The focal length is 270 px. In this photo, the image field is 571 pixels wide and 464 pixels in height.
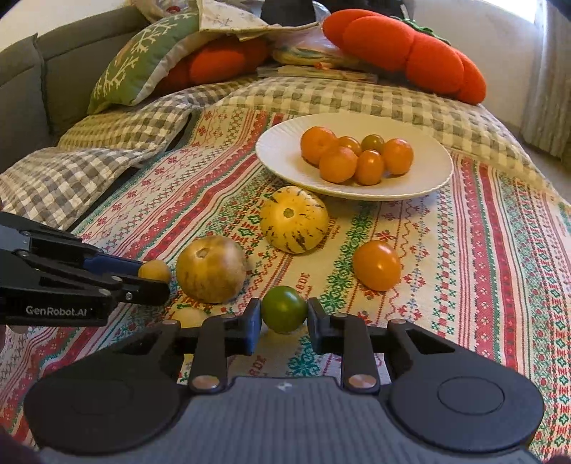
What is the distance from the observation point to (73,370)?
45 mm

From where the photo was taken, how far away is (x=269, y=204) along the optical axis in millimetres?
201

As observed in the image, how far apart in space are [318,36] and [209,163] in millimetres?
466

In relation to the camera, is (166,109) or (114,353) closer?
(114,353)

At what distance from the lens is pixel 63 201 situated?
25.9cm

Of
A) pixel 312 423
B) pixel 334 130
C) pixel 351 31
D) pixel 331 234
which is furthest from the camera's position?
pixel 351 31

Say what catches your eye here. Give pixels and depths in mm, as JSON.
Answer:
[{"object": "striped yellow melon", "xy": [294, 218], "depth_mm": 191}, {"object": "small green tomato", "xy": [284, 309], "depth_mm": 138}, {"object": "white plate", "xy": [425, 186], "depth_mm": 206}, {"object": "brownish round fruit", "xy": [211, 268], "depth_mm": 165}, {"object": "orange tomato", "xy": [377, 265], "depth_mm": 169}]

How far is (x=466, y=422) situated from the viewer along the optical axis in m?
0.033

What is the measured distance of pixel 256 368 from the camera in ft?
0.481

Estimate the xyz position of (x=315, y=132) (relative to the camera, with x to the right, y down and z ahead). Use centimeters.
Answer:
(3.5, -11.7, 26.6)

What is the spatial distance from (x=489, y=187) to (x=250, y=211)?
0.298 metres

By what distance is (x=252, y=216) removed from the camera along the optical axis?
248 mm

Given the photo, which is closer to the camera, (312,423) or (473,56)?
(312,423)

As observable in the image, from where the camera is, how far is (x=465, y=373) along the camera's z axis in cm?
4.7

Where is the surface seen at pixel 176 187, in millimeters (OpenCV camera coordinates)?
(-132, -68, 305)

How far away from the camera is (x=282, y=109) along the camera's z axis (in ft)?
1.208

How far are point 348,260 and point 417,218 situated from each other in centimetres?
8.8

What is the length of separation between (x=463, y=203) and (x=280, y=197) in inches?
8.19
